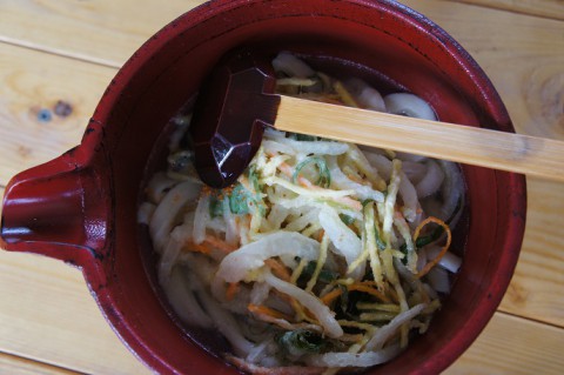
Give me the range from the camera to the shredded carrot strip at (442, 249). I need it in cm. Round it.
45 cm.
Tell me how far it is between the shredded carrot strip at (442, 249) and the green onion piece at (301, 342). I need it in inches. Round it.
3 in.
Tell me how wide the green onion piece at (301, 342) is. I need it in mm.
12 mm.
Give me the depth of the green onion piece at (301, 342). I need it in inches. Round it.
17 in.
